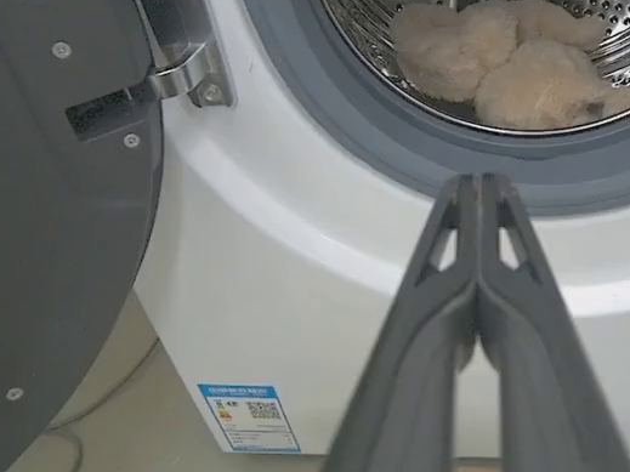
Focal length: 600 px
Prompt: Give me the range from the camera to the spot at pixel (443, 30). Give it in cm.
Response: Approximately 55.2 cm

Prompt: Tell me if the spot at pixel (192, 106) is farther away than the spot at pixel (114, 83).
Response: Yes

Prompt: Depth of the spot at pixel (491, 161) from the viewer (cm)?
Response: Approximately 41.6 cm

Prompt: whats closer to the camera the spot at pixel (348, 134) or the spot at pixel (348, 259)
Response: The spot at pixel (348, 134)

